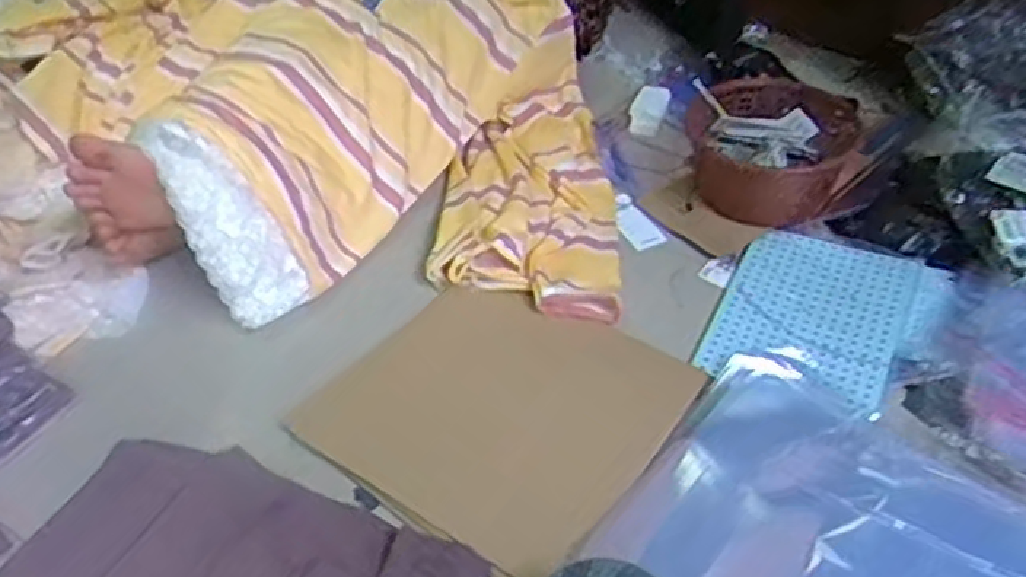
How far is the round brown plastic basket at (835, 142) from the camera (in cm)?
101.8
